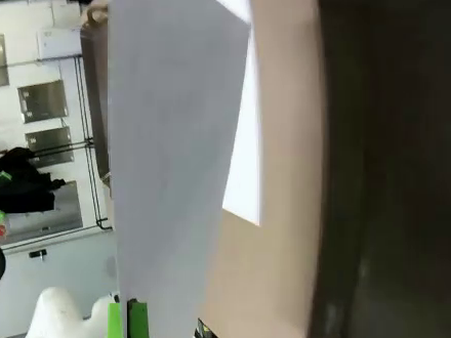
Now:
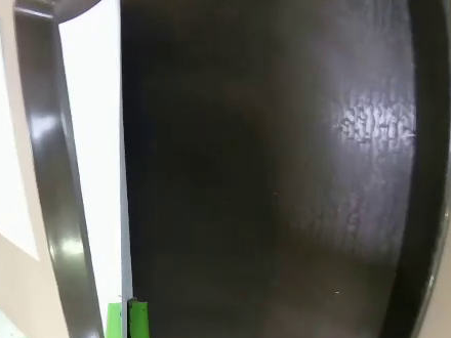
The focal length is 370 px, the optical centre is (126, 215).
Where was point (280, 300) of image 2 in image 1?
out of view
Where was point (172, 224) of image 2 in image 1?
out of view
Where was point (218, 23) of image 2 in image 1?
out of view
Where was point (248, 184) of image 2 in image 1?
out of view
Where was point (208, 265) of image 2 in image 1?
out of view
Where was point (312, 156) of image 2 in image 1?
out of view
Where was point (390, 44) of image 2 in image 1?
out of view
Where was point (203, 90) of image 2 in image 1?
out of view
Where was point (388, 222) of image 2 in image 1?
out of view
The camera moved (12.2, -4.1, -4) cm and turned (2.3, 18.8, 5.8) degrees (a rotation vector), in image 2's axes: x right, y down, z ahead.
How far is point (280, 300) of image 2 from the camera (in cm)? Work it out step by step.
In image 1: out of view, so can't triangulate
Depth by eye: about 17.4 cm
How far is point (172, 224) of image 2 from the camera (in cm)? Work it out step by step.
In image 1: out of view, so can't triangulate
Depth by eye: about 22.3 cm
